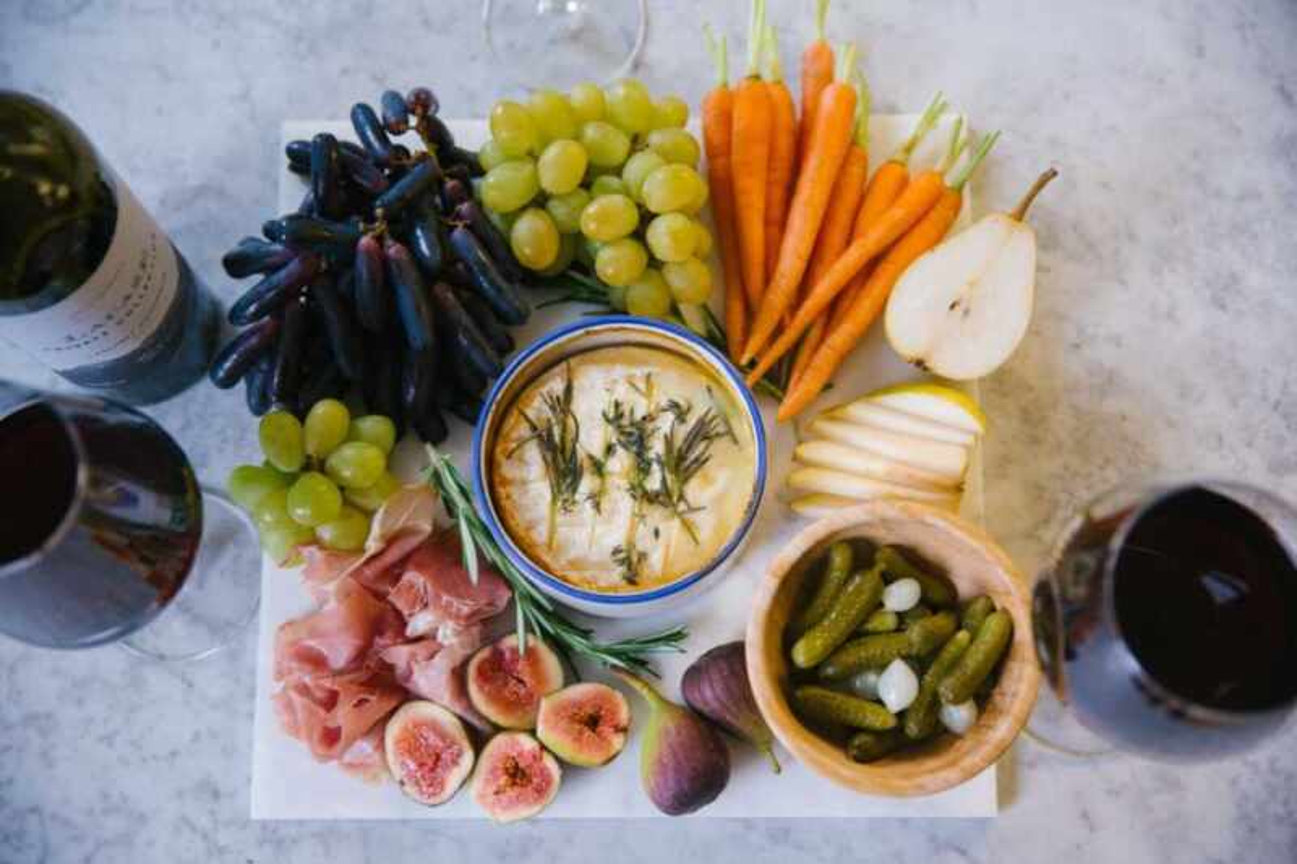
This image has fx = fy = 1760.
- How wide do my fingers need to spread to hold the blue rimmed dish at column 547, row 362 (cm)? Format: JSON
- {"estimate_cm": 12}
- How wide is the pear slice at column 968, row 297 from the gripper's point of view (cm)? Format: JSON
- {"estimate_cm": 5}
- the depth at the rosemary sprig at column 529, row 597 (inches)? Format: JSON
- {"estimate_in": 29}
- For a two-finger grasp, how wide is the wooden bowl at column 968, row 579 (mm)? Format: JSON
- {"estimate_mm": 115}
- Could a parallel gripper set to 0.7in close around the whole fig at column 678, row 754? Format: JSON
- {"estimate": false}
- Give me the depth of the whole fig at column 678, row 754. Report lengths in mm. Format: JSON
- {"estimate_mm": 718}
